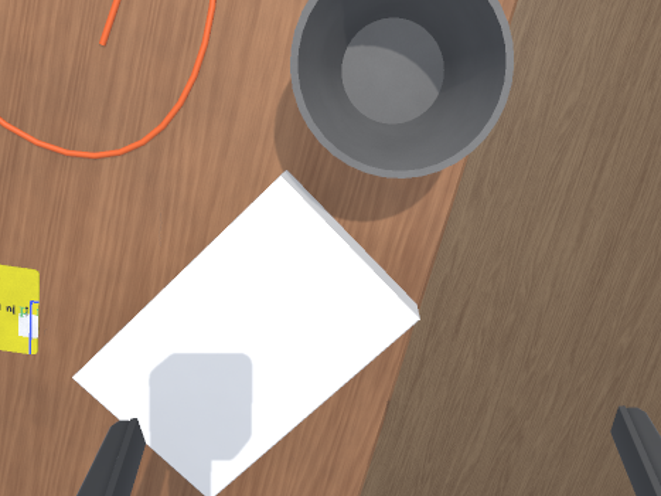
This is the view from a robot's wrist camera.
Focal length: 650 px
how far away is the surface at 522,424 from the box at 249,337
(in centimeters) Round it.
95 cm
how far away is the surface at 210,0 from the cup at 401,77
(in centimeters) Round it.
11 cm
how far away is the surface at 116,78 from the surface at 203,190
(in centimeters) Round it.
8 cm
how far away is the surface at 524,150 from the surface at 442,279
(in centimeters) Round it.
26 cm
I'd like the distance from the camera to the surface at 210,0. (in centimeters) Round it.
34 cm
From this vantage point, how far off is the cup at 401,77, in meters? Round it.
0.34 m
